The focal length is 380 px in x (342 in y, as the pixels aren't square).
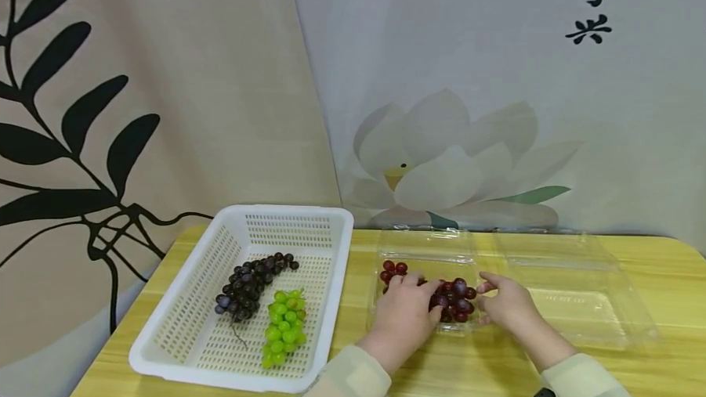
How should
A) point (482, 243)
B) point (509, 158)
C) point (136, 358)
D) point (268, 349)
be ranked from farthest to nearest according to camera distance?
point (482, 243)
point (509, 158)
point (268, 349)
point (136, 358)

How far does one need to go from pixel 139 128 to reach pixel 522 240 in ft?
2.387

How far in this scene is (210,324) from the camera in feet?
2.039

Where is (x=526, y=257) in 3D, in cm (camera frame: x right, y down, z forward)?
(30.5, 11.5, 68.6)

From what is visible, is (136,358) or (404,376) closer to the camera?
(136,358)

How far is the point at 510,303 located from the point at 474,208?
27.8 cm

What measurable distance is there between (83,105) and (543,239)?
830 mm

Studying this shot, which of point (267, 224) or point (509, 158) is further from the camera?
point (267, 224)

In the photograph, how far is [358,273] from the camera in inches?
26.30

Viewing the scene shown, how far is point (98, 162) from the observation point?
23.19 inches

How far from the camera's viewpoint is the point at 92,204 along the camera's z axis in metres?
0.589

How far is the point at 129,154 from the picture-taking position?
24.87 inches

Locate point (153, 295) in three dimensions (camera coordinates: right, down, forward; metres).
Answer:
(-0.376, 0.203, 0.703)

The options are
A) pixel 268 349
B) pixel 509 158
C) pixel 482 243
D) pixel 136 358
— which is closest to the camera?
pixel 136 358

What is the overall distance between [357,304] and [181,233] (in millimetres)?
434

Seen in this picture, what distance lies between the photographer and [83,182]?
543 mm

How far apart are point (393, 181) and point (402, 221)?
121 millimetres

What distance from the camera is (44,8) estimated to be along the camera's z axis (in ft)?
1.476

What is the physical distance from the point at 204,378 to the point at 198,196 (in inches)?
16.45

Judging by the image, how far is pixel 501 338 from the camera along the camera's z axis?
592 millimetres

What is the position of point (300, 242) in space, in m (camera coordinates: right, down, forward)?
(-0.102, 0.094, 0.733)

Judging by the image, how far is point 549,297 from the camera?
0.646 metres

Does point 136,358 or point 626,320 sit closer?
point 136,358
